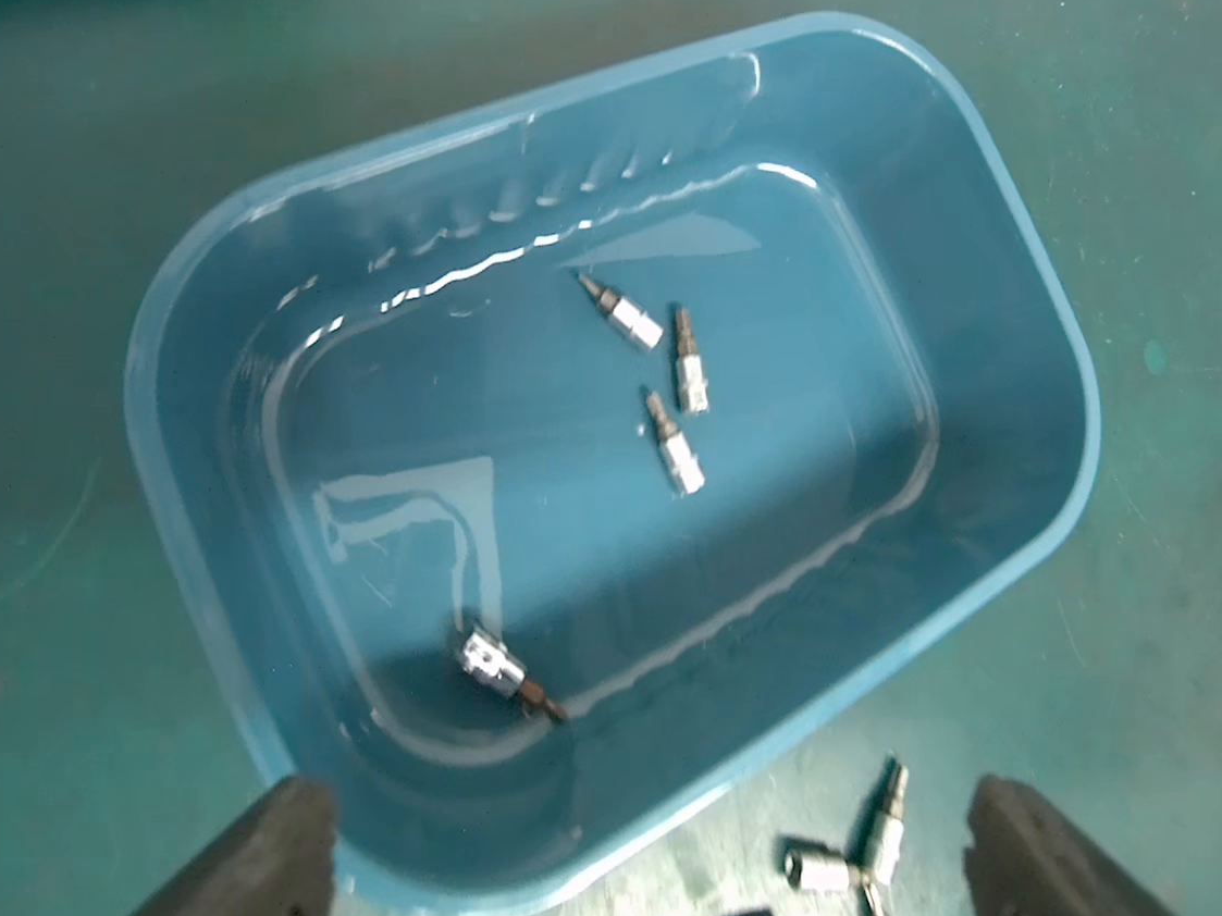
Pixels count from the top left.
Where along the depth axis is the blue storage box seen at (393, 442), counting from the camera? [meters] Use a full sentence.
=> The blue storage box seen at (393, 442) has a depth from the camera of 0.221 m.
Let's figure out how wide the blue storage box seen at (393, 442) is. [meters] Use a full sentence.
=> Edge to edge, the blue storage box seen at (393, 442) spans 0.164 m.
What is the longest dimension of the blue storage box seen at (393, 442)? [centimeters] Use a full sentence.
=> Lengthwise, the blue storage box seen at (393, 442) comes in at around 24.0 cm.
